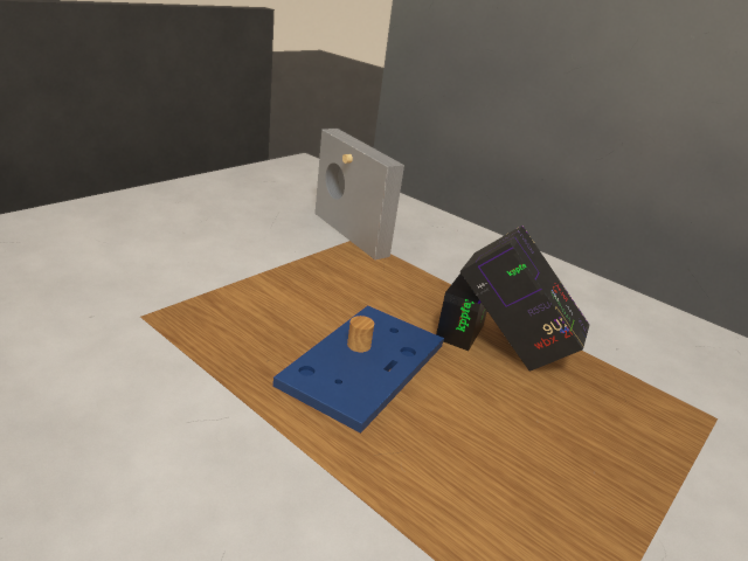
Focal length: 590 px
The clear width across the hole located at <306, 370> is 1.2 cm.
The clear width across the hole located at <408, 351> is 1.3 cm.
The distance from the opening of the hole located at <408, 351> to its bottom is 0.4 cm.
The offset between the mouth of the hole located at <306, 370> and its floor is 0.4 cm.
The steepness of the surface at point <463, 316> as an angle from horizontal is 90 deg.
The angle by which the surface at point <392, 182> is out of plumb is 1 deg.
